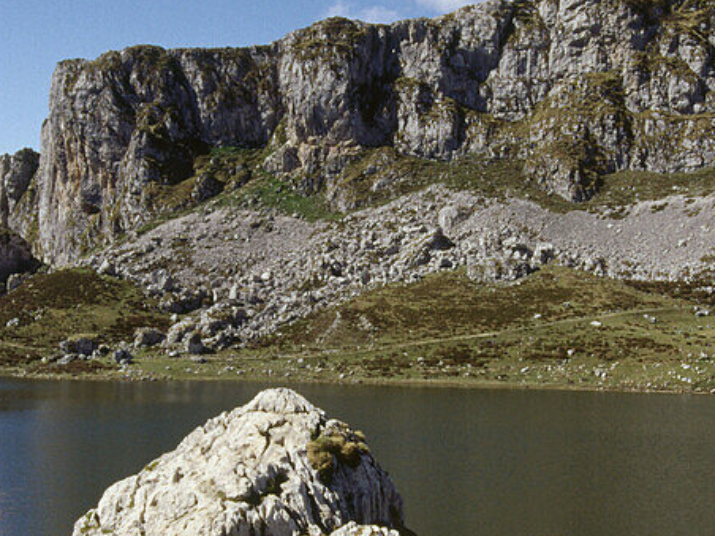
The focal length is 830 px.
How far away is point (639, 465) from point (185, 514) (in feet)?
146

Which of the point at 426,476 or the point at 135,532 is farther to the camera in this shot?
the point at 426,476

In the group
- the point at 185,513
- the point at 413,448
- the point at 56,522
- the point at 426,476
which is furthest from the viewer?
the point at 413,448

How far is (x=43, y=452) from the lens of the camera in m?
76.8

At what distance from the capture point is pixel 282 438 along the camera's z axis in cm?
3821

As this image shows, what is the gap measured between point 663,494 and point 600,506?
20.5 ft

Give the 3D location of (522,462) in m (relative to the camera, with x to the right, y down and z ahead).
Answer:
(13.71, 16.55, 68.04)

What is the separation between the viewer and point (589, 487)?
192ft

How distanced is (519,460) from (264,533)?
4009 centimetres

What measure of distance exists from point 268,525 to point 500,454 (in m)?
42.1

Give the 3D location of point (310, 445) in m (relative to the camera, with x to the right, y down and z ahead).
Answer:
(-2.19, 8.38, 37.58)

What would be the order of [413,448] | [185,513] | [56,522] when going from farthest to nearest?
[413,448], [56,522], [185,513]

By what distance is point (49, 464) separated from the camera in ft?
232

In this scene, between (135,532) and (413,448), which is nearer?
(135,532)

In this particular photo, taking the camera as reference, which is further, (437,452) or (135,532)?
(437,452)

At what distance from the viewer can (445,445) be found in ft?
253

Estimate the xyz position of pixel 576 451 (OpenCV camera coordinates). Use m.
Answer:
(19.41, 16.69, 72.88)

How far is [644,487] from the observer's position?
58.5 metres

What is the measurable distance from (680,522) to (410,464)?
23753mm

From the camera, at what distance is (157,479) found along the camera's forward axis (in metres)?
37.8

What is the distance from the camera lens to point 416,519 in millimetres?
50584

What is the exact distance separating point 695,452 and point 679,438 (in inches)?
299

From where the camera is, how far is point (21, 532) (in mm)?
49155
